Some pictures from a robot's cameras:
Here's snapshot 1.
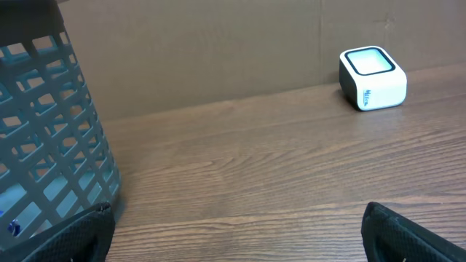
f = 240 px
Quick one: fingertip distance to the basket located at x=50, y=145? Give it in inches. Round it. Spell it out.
Seven inches.
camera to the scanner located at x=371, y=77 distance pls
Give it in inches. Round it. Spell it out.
Seventeen inches.
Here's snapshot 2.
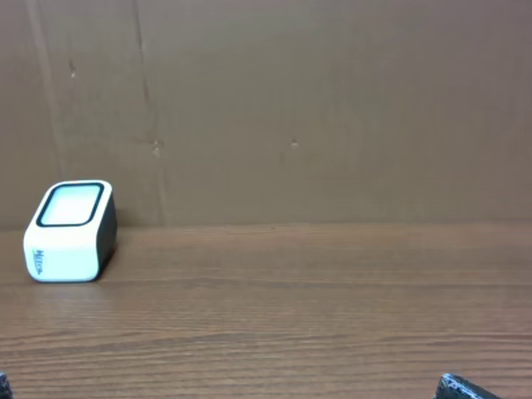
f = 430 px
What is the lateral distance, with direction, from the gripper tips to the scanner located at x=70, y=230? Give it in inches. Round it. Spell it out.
Left by seven inches.
